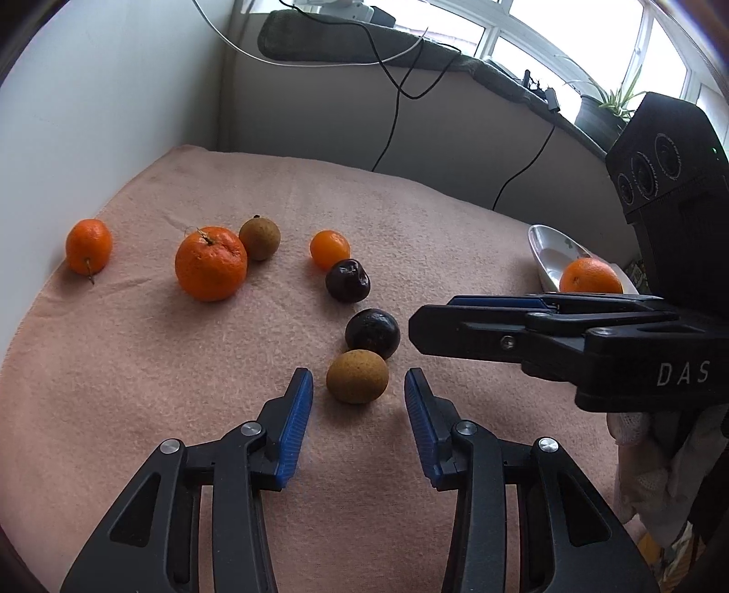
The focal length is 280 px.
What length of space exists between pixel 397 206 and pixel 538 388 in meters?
0.19

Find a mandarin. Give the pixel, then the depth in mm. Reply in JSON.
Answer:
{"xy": [210, 263], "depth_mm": 124}

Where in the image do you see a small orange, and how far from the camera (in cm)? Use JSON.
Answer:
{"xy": [329, 249], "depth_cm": 16.4}

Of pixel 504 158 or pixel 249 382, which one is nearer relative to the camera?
pixel 249 382

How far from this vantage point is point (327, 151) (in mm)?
392

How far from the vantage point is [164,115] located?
19.4 centimetres

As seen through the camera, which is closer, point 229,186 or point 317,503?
point 317,503

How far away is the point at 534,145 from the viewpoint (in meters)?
0.37

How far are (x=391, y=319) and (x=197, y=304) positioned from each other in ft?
0.35

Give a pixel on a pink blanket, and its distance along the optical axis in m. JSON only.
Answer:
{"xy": [160, 365], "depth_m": 0.108}

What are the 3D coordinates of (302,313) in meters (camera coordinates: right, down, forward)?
(-0.031, 0.006, 0.151)

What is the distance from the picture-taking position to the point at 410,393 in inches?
4.17

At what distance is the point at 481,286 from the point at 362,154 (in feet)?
0.99

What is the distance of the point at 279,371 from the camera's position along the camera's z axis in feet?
0.41

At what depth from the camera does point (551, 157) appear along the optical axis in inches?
15.18

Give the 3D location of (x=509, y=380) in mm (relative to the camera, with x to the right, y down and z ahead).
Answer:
(95, 49, 154)

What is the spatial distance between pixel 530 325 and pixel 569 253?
29.2cm

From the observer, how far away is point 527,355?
73 mm

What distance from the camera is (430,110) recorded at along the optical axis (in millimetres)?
340

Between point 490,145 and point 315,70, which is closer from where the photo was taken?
point 315,70
